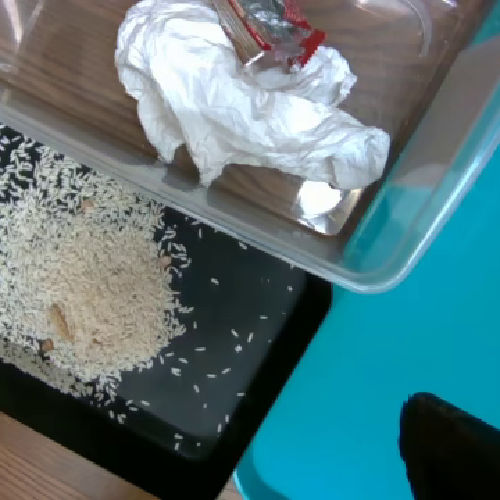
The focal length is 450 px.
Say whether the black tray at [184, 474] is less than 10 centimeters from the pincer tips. No.
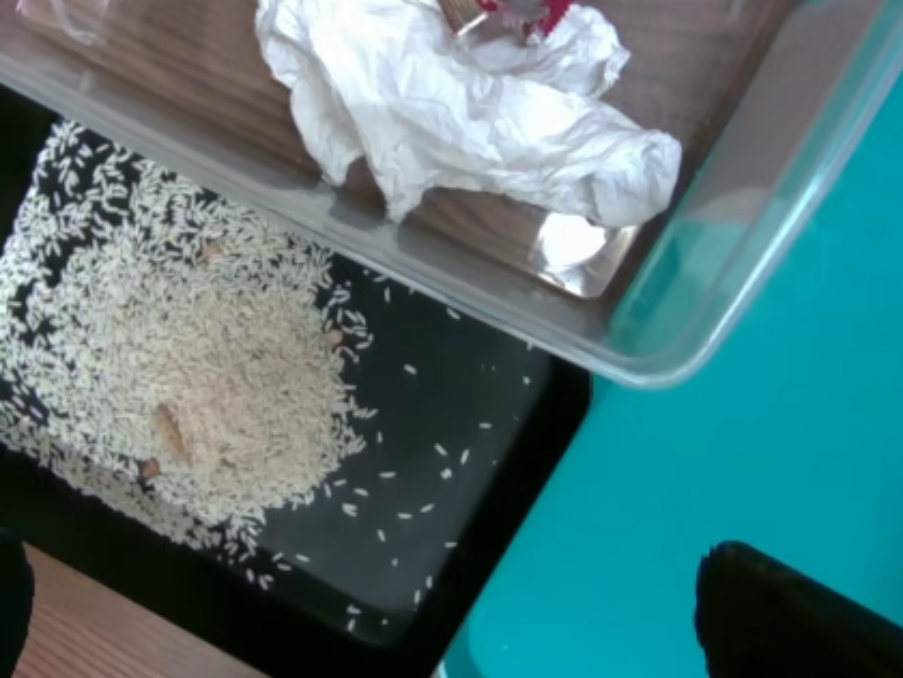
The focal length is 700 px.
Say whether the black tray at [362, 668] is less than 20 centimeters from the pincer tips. No.
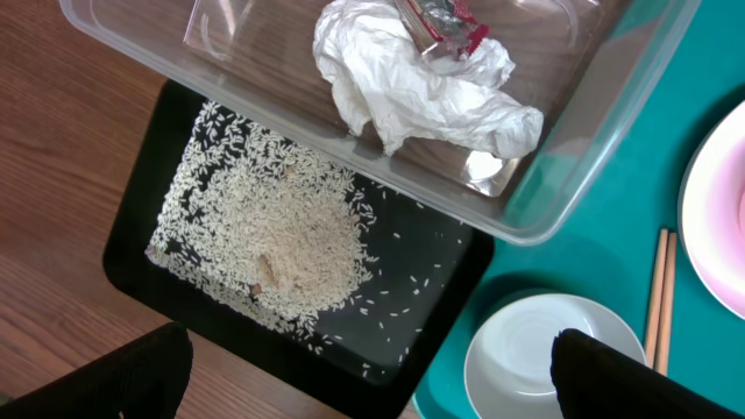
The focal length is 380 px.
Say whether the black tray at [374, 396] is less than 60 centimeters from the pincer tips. Yes.
